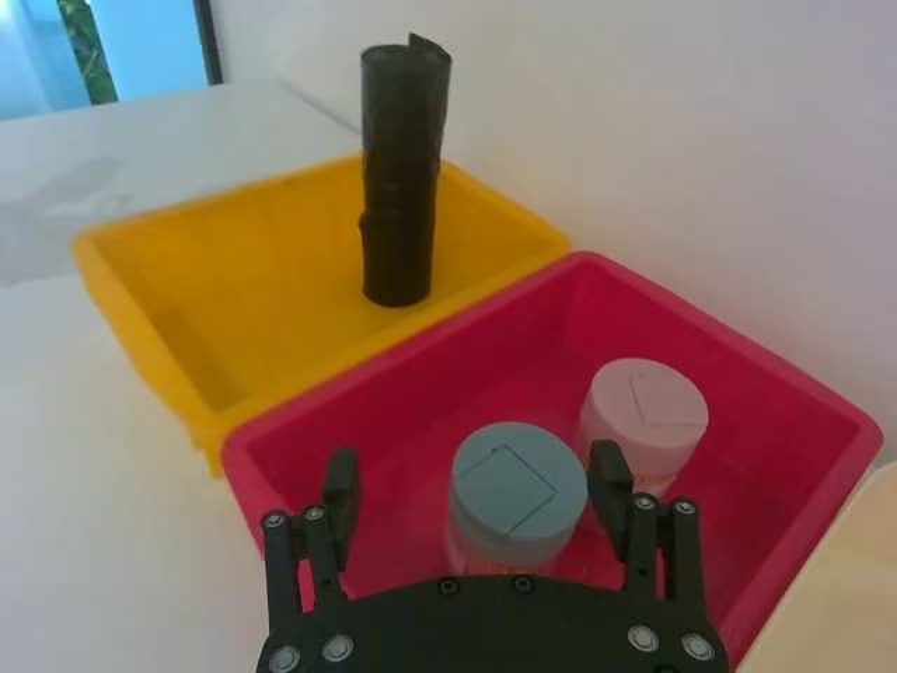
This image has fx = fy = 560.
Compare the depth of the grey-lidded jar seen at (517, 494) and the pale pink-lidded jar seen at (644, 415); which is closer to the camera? The grey-lidded jar.
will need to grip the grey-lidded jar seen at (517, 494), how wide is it 4.7 centimeters.
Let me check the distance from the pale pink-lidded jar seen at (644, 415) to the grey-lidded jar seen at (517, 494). 6.9 centimeters.
